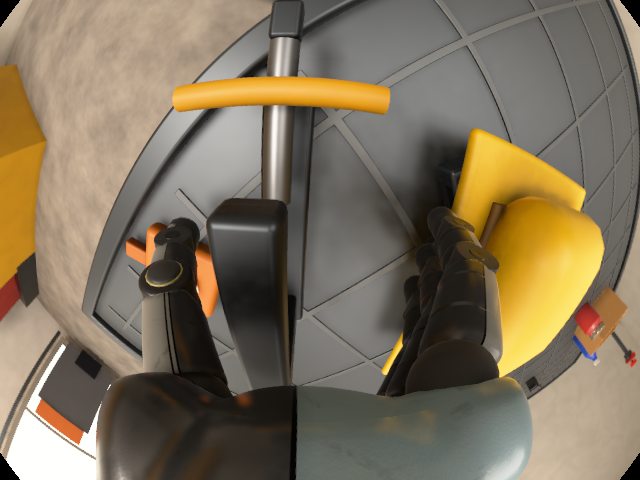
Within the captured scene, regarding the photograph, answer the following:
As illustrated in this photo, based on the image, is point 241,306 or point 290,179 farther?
point 290,179

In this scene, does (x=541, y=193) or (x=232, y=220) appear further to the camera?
(x=541, y=193)

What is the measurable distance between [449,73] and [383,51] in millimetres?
58

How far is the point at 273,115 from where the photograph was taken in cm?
10.0

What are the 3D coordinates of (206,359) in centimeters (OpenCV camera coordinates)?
(-3.8, 4.0, 6.3)

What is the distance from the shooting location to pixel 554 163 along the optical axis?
0.162 meters

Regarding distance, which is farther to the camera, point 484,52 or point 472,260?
point 484,52

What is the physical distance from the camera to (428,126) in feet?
0.518

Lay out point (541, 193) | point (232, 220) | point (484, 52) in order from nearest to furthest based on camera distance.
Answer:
1. point (232, 220)
2. point (484, 52)
3. point (541, 193)

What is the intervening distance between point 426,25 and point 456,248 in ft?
0.588

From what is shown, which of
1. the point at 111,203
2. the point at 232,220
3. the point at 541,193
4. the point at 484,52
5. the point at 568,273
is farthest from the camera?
the point at 111,203

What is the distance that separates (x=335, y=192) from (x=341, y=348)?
0.213 meters

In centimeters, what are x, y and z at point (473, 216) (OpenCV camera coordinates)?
(11.5, -1.8, 14.7)

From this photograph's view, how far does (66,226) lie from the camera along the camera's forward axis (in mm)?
1029

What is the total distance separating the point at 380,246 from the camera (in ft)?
0.695

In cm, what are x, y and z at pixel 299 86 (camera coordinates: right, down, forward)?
(-0.9, -6.4, 8.2)

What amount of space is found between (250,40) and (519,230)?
0.227m

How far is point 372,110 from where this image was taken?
9.0 centimetres

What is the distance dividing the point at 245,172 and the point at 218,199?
3.6cm

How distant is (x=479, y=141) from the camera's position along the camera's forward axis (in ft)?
0.391

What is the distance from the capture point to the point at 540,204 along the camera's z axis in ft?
0.362

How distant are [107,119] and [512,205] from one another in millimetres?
1557

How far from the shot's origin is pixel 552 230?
0.098 m
